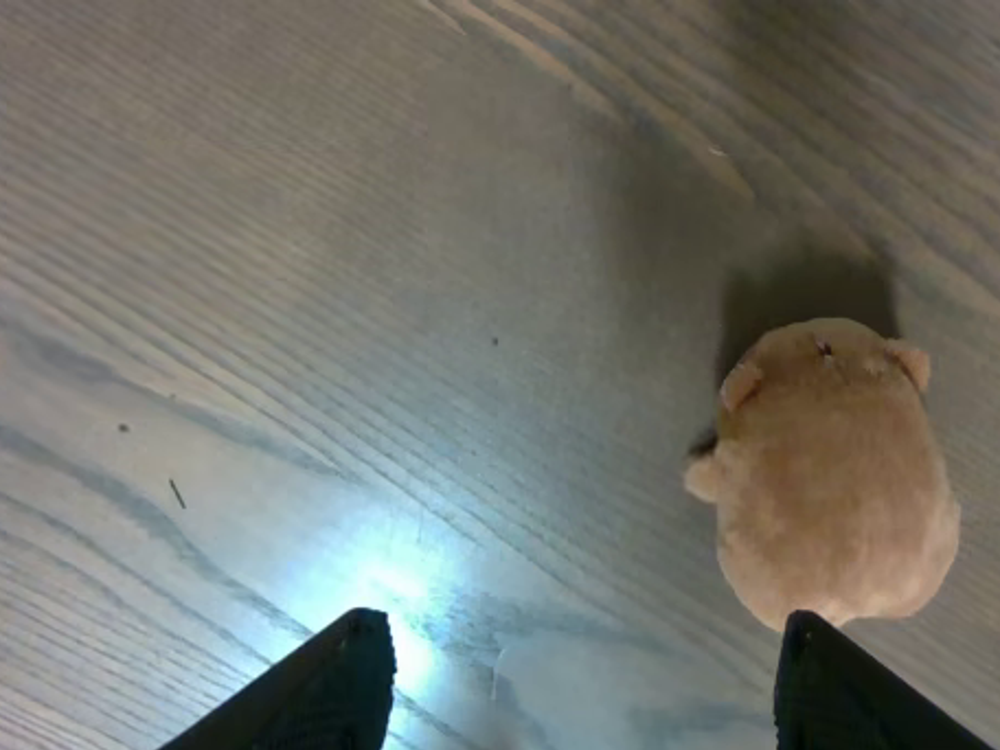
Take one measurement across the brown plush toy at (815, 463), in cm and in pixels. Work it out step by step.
Actual span ≈ 10.3 cm
Opposite edges: (787, 328), (848, 620)
Span in pixels = √((848 − 787)² + (620 − 328)²) = 298 px
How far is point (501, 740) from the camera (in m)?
0.303
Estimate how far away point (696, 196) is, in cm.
29.5
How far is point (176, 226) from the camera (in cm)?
28.8
